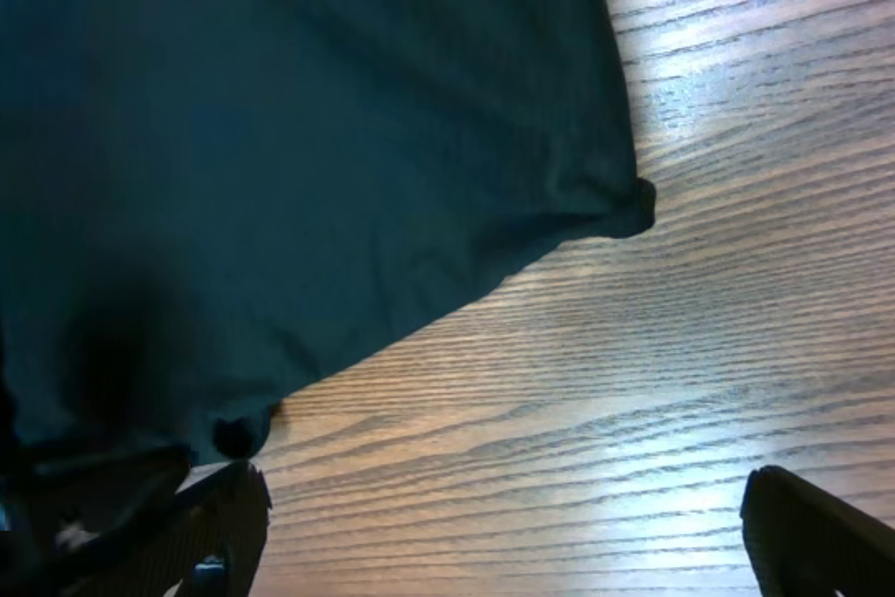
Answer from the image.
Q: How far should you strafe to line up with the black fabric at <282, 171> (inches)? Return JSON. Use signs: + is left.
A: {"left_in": 3.8}
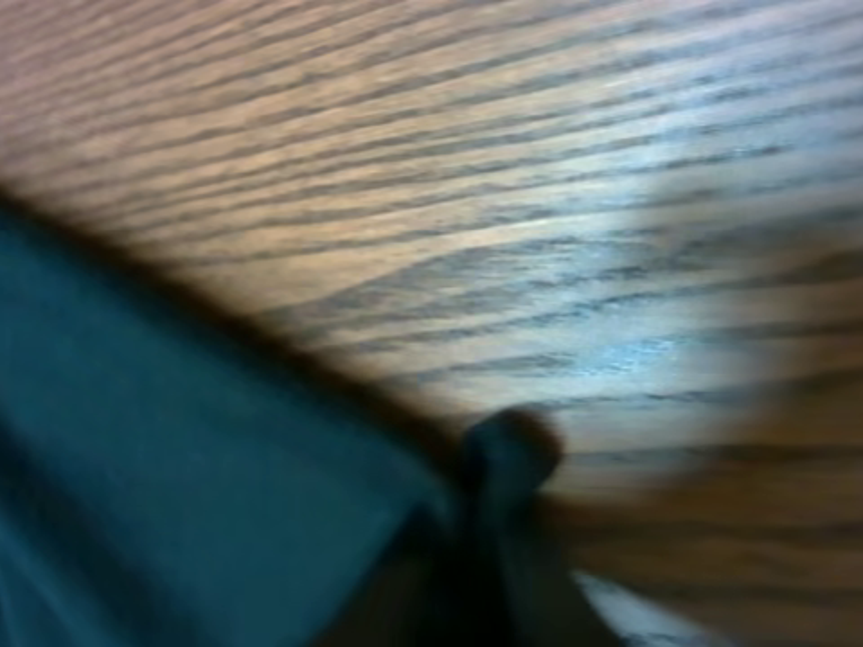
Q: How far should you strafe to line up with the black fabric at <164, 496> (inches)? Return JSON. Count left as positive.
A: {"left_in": 2.9}
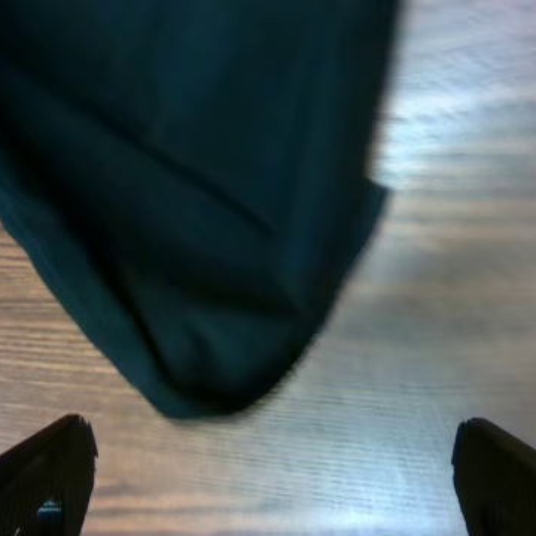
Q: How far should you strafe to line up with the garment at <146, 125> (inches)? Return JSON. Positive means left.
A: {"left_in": 2.1}
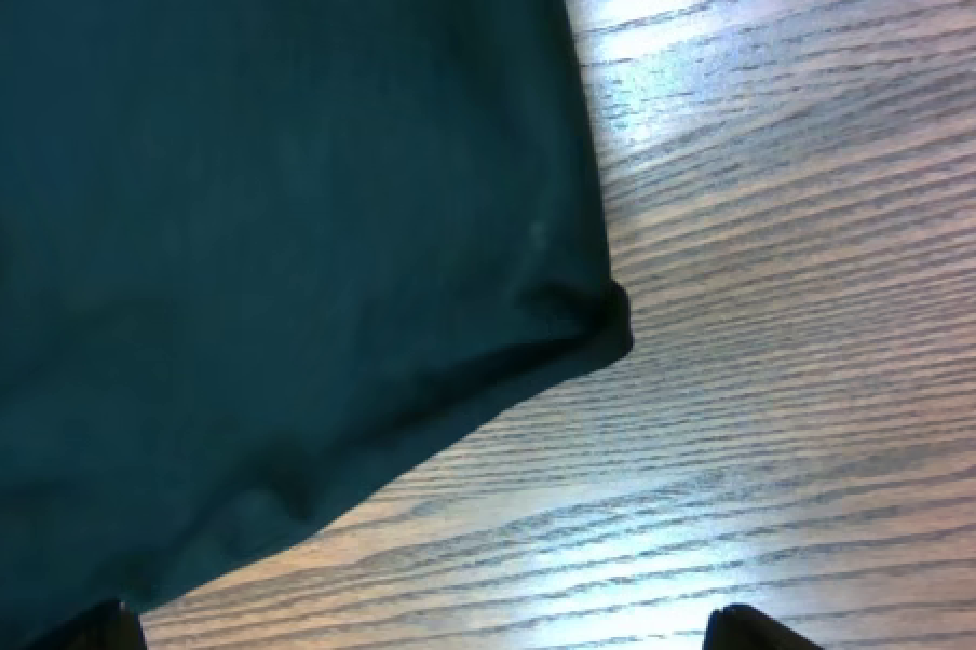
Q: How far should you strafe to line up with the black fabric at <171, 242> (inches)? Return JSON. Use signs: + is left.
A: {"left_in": 3.1}
